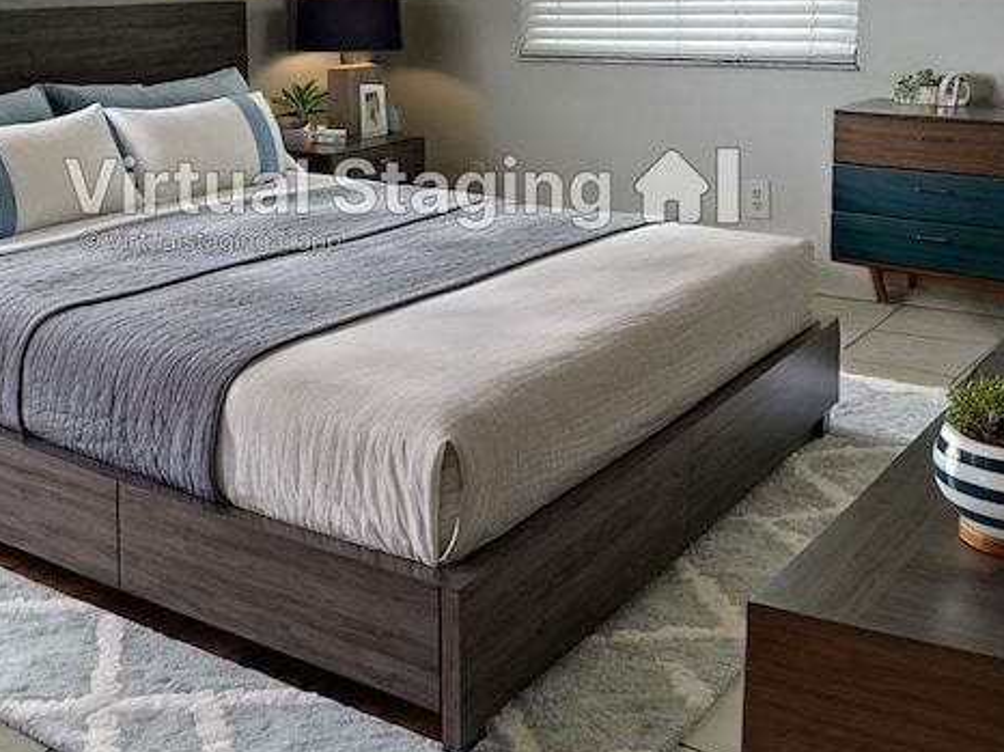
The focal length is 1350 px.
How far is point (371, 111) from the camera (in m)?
5.766
